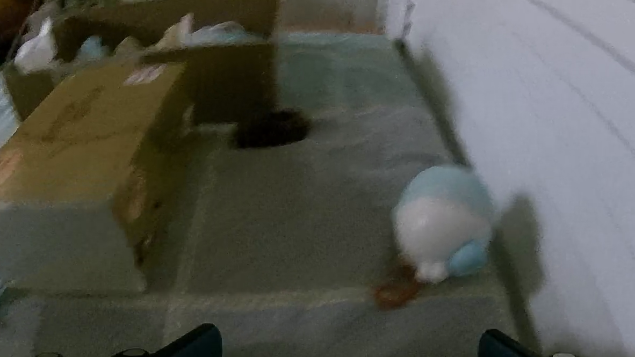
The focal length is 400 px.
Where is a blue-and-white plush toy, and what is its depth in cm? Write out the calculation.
Position in the image: (444, 217)
Edge pixels: (395, 234), (496, 209)
Size in the image = √((496 - 395)² + (234 - 209)²) = 104 px
Physical size ≈ 4.6 cm
Distance = focal length · physical size / size in the image = 400 · 4.6 / 104 = 17.7 cm
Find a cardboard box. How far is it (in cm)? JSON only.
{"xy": [65, 210], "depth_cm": 12.4}
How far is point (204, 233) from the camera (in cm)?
19.1
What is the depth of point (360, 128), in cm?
25.8
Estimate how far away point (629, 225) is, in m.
0.118
